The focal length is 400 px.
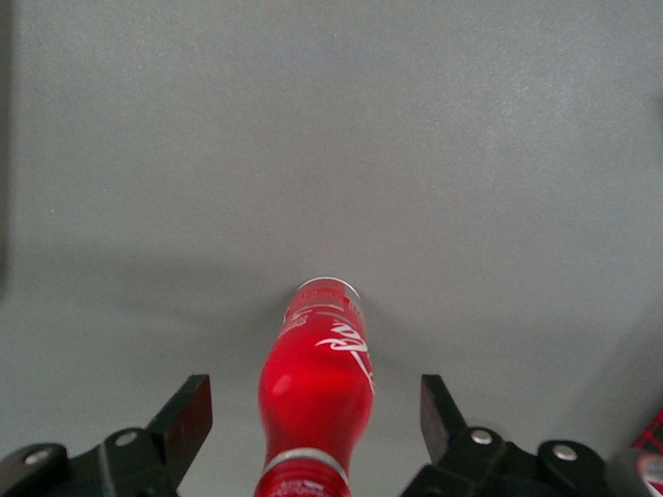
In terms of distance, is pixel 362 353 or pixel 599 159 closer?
pixel 362 353

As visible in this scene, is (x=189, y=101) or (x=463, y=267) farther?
(x=463, y=267)

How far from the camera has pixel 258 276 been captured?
11.12 inches

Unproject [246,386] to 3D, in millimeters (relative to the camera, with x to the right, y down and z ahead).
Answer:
(-67, 103, 297)

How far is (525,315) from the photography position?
0.952 ft

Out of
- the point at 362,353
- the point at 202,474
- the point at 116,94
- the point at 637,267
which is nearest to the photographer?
the point at 362,353

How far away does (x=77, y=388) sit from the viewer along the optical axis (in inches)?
11.62

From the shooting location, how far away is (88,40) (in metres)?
0.25

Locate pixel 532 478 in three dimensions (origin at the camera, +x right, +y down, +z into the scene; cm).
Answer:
(4.5, 5.3, 9.1)

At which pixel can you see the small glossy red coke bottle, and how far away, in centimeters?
(317,377), 16.0 centimeters

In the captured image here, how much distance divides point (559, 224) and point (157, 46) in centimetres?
29.6

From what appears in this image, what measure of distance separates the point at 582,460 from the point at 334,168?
0.22 m

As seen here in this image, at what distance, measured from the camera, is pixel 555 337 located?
0.962 feet

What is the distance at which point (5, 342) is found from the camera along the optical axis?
28.8cm

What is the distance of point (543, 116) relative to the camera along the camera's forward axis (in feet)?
0.87

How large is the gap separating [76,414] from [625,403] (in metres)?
0.42

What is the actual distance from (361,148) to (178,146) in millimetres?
122

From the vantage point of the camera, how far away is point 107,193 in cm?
27.1
